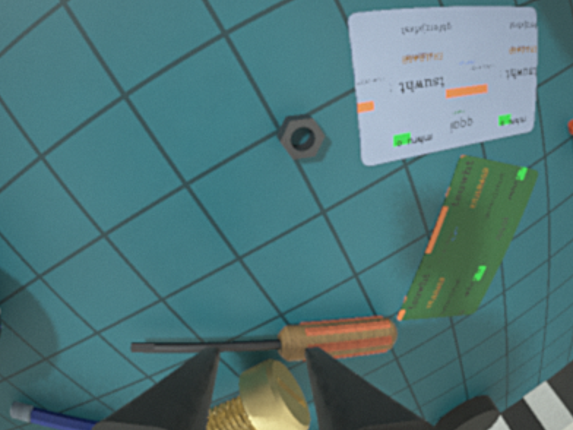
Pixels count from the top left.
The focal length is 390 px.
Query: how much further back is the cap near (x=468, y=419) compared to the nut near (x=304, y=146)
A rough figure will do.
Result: 113 mm farther.
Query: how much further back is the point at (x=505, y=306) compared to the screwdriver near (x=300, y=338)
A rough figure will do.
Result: 47 mm farther.
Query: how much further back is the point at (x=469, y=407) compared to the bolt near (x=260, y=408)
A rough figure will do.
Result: 99 mm farther.
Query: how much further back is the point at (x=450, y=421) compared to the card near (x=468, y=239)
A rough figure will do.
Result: 79 mm farther.
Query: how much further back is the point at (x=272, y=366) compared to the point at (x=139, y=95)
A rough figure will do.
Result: 53 mm farther.
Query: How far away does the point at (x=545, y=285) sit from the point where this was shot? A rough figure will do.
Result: Around 208 mm.
